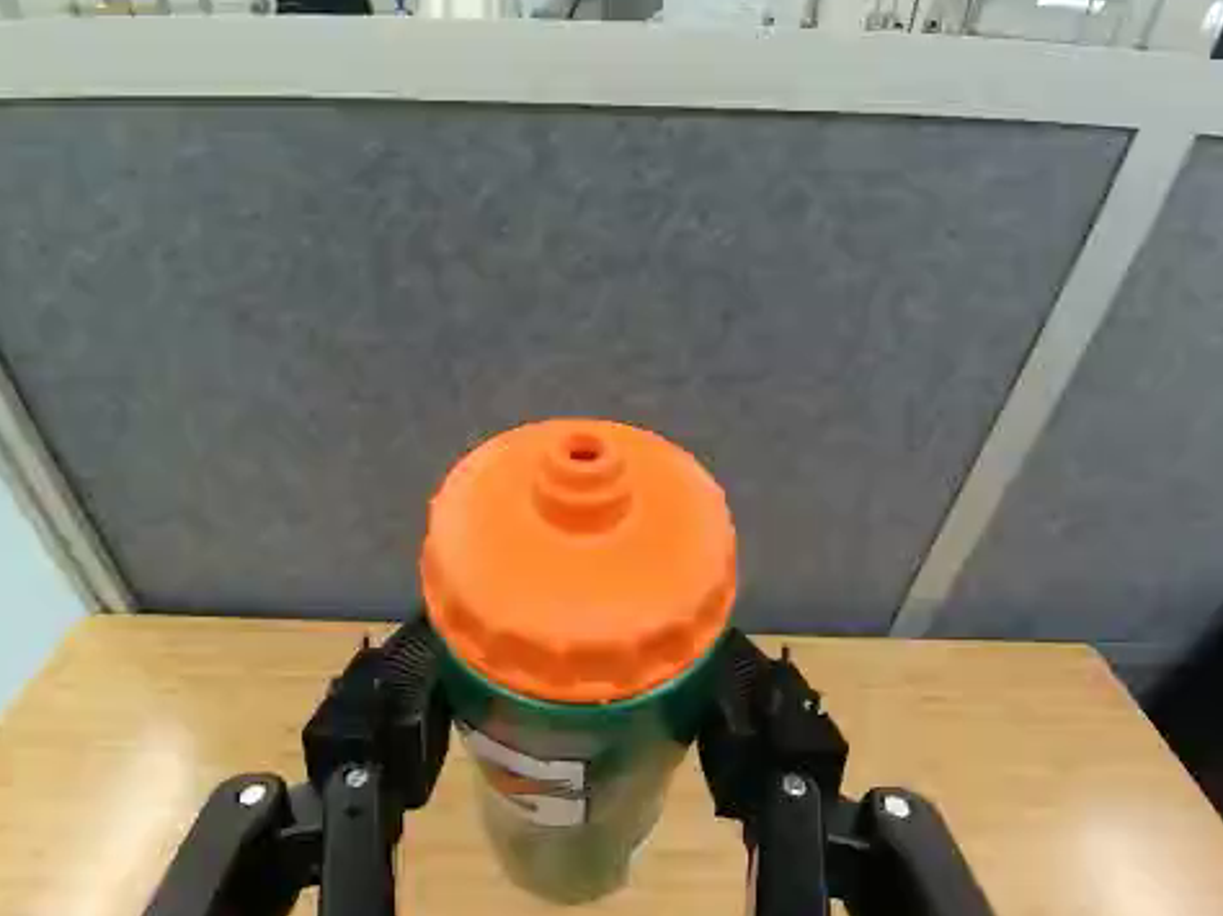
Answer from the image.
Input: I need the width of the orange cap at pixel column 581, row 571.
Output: About 6 cm across.
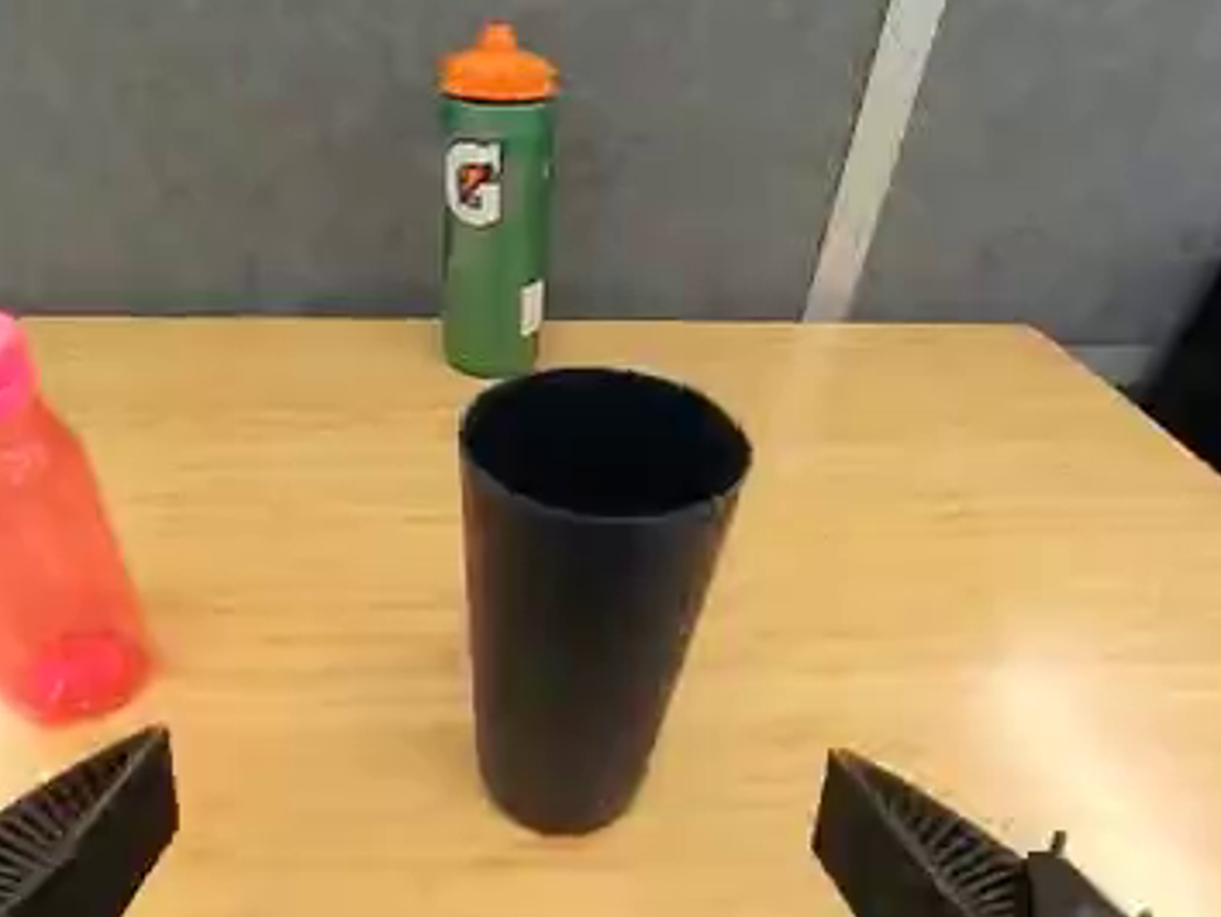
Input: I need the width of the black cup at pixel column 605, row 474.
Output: About 7 cm across.
